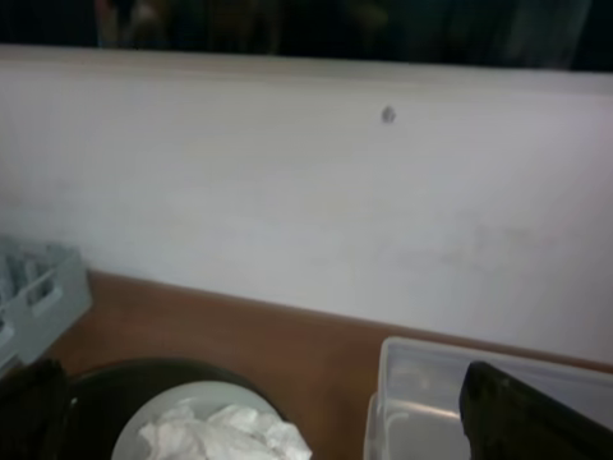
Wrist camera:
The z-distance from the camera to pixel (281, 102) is 22.5in.
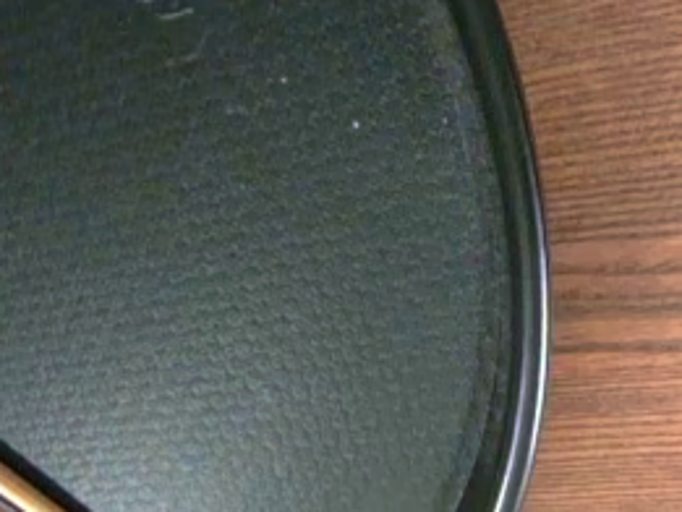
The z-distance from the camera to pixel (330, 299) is 8.8in.
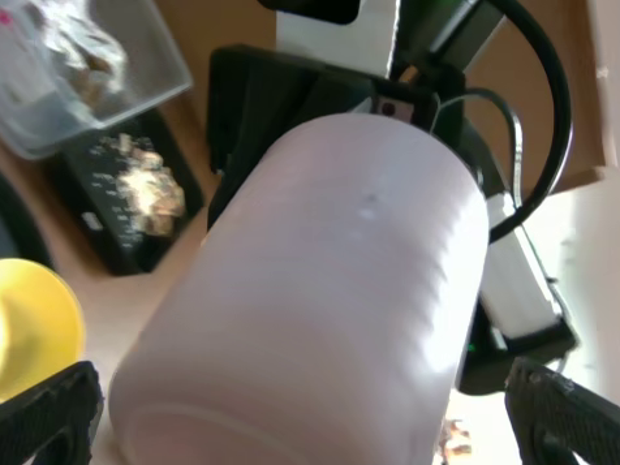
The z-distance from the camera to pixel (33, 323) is 15.4in.
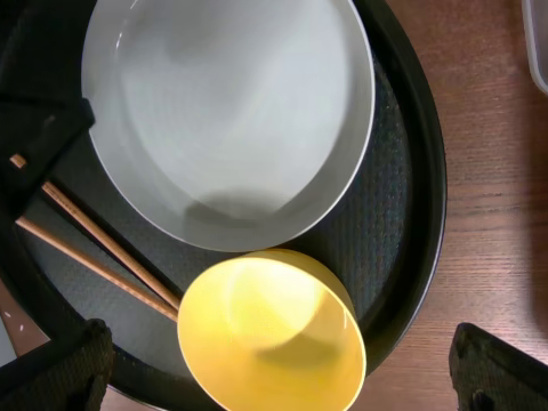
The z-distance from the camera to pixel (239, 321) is 10.8in.
